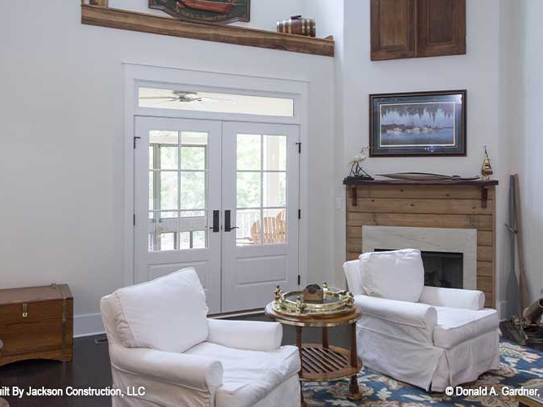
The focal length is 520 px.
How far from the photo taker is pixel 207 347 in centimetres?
285

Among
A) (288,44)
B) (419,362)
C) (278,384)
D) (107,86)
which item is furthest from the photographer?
(288,44)

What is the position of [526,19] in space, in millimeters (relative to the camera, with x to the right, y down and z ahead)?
(2355, -1697, 4897)

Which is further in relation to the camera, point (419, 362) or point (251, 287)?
point (251, 287)

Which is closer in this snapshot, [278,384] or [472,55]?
[278,384]

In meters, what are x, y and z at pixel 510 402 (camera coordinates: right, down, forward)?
(1.41, 1.18, 3.12)

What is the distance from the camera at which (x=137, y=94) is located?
4729 mm

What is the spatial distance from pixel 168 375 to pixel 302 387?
1263 millimetres

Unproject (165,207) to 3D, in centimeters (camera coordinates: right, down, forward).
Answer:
(-99, 3, 486)

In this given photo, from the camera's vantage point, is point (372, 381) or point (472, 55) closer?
point (372, 381)

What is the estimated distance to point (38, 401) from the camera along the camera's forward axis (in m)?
3.13

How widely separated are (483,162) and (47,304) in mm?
3955

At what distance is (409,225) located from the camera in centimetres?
509

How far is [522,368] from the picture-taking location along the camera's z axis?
12.2 ft

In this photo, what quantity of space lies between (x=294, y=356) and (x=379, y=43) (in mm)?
3565

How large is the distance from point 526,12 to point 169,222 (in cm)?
384

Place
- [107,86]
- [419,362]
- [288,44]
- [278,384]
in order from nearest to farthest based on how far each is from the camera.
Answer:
[278,384]
[419,362]
[107,86]
[288,44]

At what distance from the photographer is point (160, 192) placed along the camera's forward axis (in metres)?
4.84

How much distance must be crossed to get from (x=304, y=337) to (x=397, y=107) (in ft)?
7.97

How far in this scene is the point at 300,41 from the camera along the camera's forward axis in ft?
17.8

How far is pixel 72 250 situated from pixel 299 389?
8.28 ft

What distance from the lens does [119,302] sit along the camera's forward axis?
2566 millimetres

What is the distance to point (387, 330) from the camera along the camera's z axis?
3579 mm
